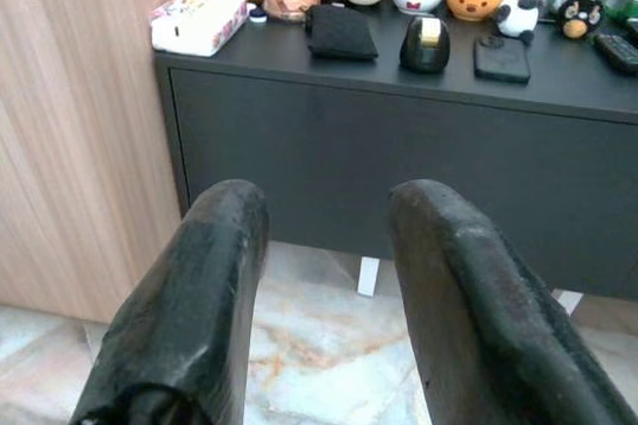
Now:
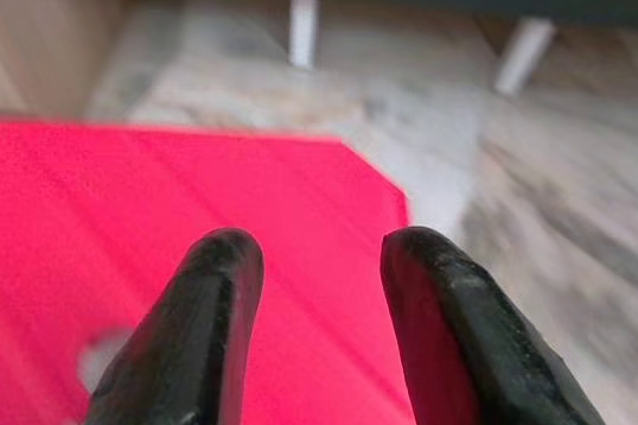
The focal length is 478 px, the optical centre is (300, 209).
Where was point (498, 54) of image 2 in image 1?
hidden
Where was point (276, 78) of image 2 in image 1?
[342, 304]
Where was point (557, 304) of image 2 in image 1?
out of view
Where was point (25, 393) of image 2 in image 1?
out of view
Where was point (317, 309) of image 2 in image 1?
out of view
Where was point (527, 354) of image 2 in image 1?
on the gripper
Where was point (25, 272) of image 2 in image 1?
out of view
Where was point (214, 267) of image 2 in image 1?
on the gripper
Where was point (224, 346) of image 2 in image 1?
on the gripper
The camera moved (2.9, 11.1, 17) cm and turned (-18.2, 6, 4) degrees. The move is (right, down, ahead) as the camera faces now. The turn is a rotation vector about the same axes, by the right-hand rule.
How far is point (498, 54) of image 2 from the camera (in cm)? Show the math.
Same point in image 1: hidden, so can't triangulate
Depth ≈ 96.4 cm
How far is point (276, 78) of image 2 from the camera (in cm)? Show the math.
Same point in image 1: (342, 304)
Lens distortion: small
With the camera's turn undone = (342, 304) rotated by (18.2, -6, -4) degrees = (292, 149)
Shift in y = 149 - 78 = 71 px
Pixels from centre = 149 - 209 = -60 px
Depth = (focal length · move down - pixels from centre · move ahead) / shift = (478 · 11.1 - (-60) · 17) / 71 = (5305.8 - (-1020)) / 71 = 6325.8 / 71 = 89.1 cm
